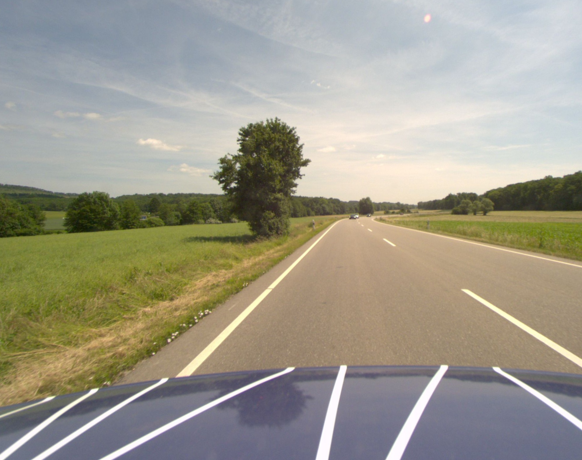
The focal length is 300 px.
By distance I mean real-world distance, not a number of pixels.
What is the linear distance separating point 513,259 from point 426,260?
2954 mm

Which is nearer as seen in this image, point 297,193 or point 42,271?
point 42,271

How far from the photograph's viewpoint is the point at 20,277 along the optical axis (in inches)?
435

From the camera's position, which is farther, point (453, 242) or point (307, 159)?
point (307, 159)

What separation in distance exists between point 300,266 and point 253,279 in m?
2.06

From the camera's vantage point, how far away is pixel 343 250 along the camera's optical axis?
13.0 m

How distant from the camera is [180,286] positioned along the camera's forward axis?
330 inches

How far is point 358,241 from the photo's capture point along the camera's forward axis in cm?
1663

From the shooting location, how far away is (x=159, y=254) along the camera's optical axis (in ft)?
53.7

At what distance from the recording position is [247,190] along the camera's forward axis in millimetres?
22979

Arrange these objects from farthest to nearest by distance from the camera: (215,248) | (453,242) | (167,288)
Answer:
(215,248) > (453,242) > (167,288)

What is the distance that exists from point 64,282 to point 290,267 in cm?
608

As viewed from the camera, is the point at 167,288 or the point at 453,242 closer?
the point at 167,288

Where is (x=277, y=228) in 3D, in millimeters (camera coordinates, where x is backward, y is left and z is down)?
(-23526, 869, -163)

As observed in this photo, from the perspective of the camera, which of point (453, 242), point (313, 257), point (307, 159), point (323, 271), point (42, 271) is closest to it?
point (323, 271)

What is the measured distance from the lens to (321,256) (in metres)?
11.5

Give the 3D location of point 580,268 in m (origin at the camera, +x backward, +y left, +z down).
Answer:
(-6.96, -7.94, 1.09)

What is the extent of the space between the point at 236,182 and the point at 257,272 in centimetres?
1402

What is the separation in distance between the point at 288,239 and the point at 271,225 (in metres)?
2.61

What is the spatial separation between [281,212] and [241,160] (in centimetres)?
561

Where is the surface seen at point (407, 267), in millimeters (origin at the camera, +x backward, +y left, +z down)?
(-8547, -3520, 1134)

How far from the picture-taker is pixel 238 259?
13.0 meters

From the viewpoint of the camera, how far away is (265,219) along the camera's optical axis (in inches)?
906
